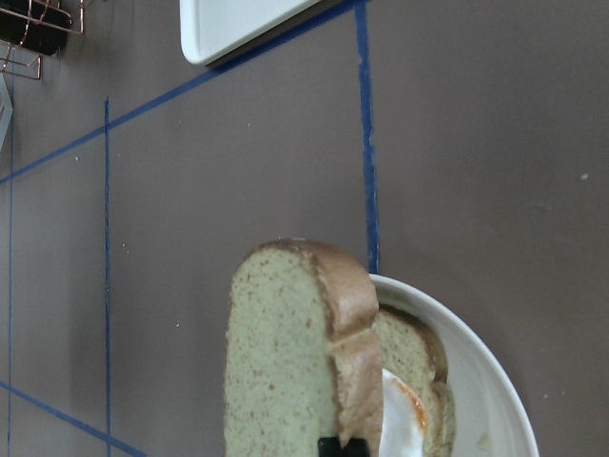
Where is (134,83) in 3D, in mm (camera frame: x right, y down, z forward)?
(-207, -174, 532)

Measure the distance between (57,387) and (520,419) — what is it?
67.6cm

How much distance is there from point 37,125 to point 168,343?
521mm

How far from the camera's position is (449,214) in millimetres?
270

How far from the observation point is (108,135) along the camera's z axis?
57.6cm

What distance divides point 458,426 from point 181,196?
33.4 centimetres

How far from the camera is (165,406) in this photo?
472mm

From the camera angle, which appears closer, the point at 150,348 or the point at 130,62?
the point at 150,348

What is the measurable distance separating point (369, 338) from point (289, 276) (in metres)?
0.035

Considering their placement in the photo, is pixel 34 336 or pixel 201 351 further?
pixel 34 336

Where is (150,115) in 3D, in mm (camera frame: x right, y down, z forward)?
(-178, -128, 505)

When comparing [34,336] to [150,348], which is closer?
[150,348]

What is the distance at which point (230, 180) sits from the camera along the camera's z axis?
40.8cm

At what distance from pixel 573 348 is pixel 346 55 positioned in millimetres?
239

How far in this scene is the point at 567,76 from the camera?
23.0 centimetres

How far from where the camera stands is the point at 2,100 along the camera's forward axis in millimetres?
868

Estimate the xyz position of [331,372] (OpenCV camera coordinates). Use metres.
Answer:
(0.008, 0.047, 0.143)

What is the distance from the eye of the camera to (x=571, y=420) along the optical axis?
224mm

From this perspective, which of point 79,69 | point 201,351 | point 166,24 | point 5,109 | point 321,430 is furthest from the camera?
point 5,109

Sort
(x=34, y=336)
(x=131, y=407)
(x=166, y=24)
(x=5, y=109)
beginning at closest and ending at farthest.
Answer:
(x=166, y=24) → (x=131, y=407) → (x=34, y=336) → (x=5, y=109)

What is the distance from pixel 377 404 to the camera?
0.496ft

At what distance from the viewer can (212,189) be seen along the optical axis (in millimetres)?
426

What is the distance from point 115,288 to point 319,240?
33.6 cm
